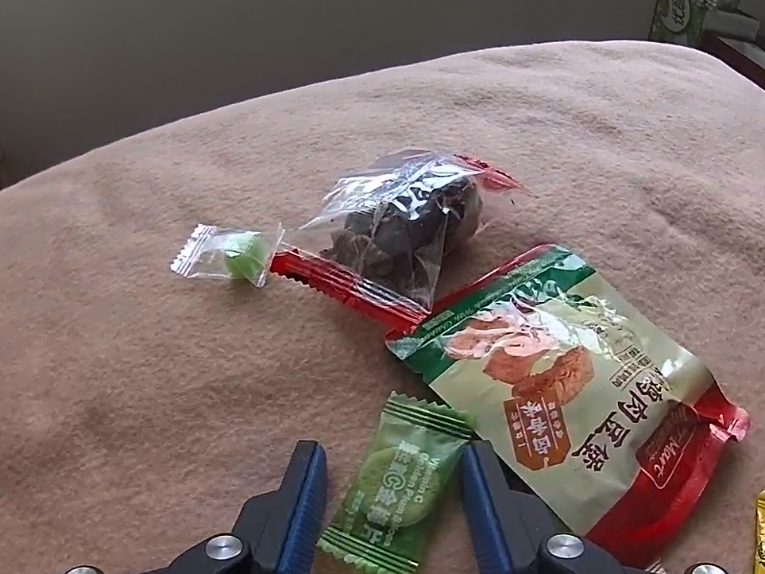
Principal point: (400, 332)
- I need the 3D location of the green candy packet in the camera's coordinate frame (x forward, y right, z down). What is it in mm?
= (117, 1, 43)
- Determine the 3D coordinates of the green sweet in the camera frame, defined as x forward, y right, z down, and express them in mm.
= (152, -53, -24)
